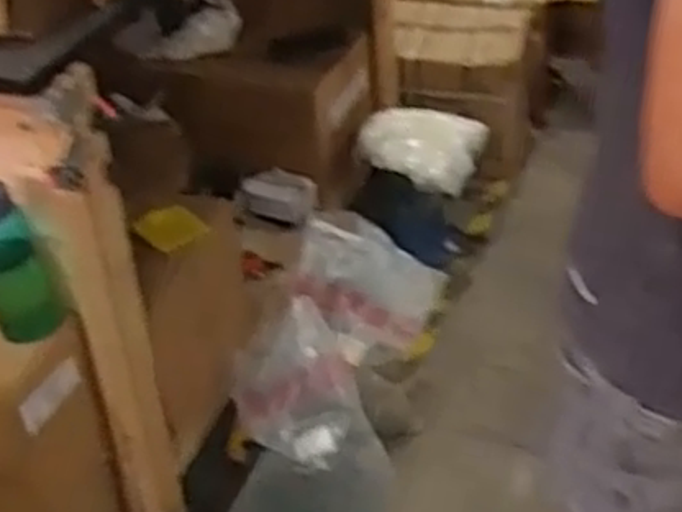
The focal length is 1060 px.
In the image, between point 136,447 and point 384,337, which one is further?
point 384,337

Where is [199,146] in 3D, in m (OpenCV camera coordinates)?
(-0.308, -0.238, 2.393)

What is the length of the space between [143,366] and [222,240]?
1.392 ft

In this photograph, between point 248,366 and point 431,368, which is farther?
point 431,368

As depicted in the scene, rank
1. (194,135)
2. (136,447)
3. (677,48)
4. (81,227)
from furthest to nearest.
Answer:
1. (194,135)
2. (136,447)
3. (81,227)
4. (677,48)

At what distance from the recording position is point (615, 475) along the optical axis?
2.996ft

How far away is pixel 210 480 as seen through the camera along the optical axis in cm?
194.2

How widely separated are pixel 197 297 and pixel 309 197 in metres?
0.56

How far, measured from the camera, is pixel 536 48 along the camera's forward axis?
2801 millimetres

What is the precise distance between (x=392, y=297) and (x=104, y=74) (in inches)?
30.28

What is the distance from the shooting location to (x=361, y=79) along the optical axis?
2579 millimetres

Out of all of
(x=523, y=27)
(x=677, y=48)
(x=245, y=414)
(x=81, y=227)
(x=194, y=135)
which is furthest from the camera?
(x=523, y=27)

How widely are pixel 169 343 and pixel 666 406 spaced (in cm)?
117.4

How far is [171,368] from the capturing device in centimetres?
188.3

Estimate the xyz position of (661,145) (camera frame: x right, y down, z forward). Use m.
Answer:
(0.204, -0.071, 0.666)

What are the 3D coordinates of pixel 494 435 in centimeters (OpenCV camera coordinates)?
(29.9, 35.1, 204.8)

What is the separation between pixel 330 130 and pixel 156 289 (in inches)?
28.91

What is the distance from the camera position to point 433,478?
213.1cm

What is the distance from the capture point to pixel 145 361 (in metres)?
1.54

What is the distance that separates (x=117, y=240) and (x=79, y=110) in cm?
19.6

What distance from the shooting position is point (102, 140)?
1.38m

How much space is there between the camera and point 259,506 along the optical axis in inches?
70.28

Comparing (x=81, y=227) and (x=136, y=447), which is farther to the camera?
(x=136, y=447)
